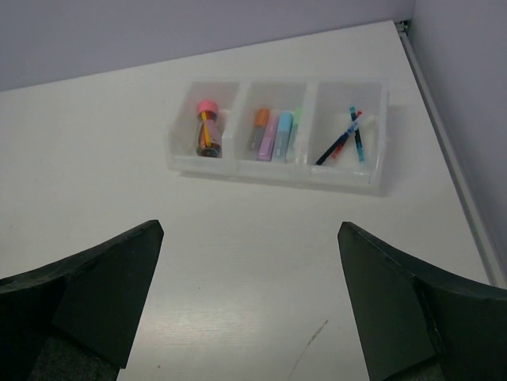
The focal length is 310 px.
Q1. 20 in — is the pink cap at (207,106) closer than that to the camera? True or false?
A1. false

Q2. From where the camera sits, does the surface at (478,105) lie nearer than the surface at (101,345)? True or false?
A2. false

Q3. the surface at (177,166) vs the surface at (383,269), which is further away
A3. surface at (177,166)

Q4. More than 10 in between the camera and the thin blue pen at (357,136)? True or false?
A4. true

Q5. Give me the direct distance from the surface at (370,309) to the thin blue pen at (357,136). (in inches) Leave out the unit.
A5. 18.5

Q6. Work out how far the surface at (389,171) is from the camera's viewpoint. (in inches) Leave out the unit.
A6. 19.8

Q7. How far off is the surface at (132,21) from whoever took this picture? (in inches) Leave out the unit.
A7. 27.0

